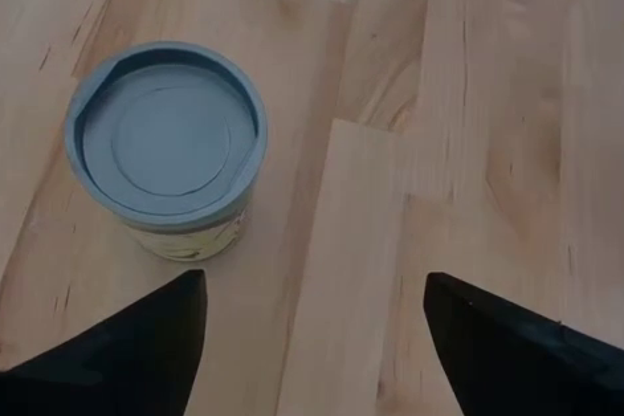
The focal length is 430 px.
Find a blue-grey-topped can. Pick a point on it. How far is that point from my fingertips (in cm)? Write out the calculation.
Where the fingertips would meet: pixel (324, 296), depth ≈ 11.0 cm
Blue-grey-topped can: pixel (166, 126), depth ≈ 15.0 cm
Forward = object depth - fingertip depth = 15.0 - 11.0 = 4.0 cm
Right of the fingertips ≈ -5.2 cm
Down from the fingertips ≈ -5.2 cm
Total distance = √(forward² + right² + down²) = √(4.0² + (-5.2)² + (-5.2)²) = 8.4 cm
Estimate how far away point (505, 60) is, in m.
0.27
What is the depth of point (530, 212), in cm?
24.5
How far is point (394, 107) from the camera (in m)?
0.25
